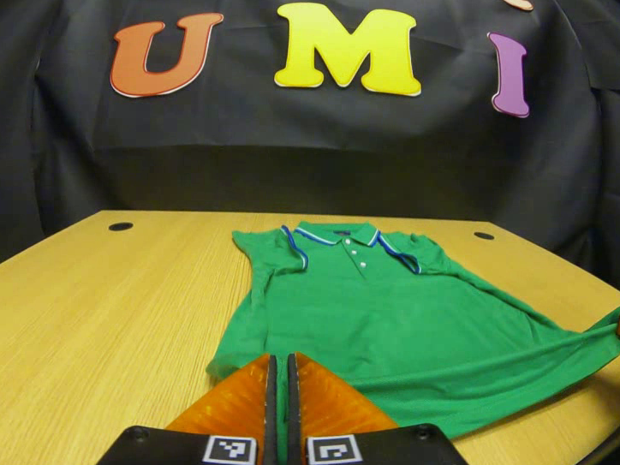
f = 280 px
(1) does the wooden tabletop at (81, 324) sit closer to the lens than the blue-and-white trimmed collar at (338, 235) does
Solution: yes
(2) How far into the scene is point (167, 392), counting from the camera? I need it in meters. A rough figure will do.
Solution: about 0.14 m
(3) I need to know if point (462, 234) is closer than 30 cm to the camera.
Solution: no
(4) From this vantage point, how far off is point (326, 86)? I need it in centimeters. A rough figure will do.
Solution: about 52 cm
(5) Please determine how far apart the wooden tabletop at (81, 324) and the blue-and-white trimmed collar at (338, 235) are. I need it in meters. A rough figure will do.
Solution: about 0.38 m
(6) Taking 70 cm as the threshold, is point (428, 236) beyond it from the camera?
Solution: no
